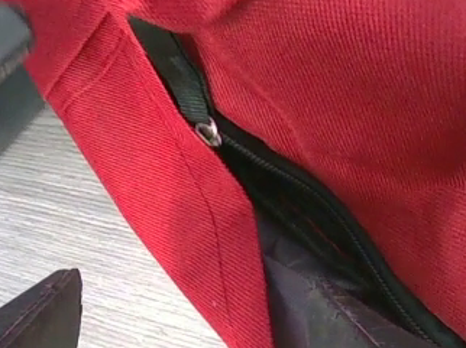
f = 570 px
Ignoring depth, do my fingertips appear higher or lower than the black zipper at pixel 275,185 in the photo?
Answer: lower
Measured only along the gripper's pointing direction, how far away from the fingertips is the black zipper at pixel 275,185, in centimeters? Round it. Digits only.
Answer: 4
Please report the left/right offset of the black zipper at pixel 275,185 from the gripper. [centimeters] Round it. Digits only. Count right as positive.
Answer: +3
